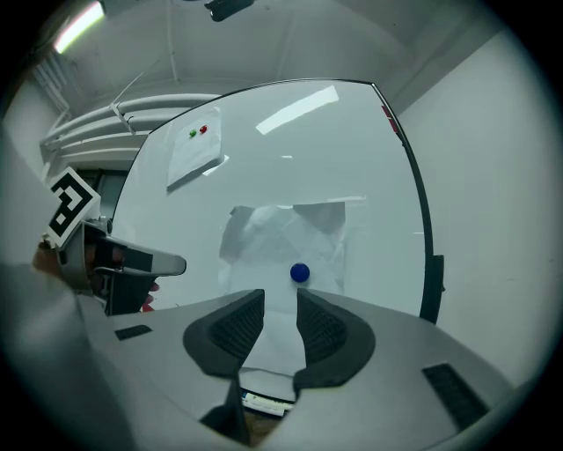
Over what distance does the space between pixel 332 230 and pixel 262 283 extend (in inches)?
5.53

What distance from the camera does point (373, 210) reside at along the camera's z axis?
0.660ft

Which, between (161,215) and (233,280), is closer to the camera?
(233,280)

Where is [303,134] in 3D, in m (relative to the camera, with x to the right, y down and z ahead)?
(0.051, -0.202, 0.268)

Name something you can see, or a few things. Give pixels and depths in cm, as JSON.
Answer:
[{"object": "sheet", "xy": [273, 232], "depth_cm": 22.1}]

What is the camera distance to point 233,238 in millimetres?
236

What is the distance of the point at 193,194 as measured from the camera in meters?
0.286

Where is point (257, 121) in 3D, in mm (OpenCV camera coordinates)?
(-66, -277, 310)

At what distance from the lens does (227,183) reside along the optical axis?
0.272m

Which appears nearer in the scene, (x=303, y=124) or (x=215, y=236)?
(x=215, y=236)

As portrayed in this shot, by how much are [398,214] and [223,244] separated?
1.072ft

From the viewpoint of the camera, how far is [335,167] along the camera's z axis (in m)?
0.233

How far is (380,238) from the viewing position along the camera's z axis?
0.620 ft

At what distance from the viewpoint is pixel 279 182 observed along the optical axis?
247 mm

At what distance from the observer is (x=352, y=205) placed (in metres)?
0.210

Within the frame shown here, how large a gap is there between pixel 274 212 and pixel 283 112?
0.295m

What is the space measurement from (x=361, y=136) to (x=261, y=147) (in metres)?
0.231
